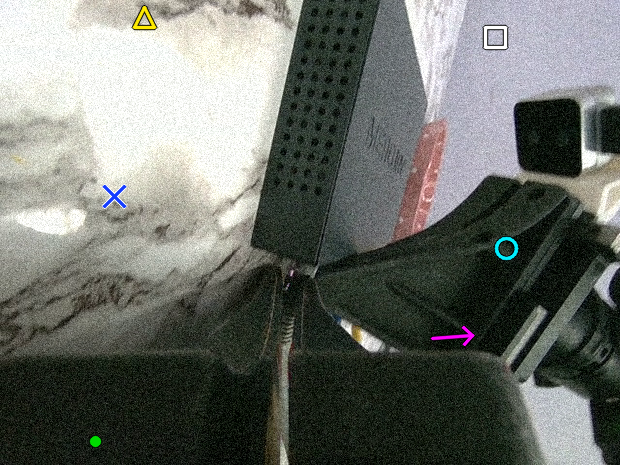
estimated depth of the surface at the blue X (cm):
7.4
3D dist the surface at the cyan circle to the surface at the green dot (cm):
17.5
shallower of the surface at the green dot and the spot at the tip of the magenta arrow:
surface at the green dot
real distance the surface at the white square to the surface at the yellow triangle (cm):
68.1
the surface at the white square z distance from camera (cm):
60.0
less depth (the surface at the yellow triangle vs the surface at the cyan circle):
surface at the yellow triangle
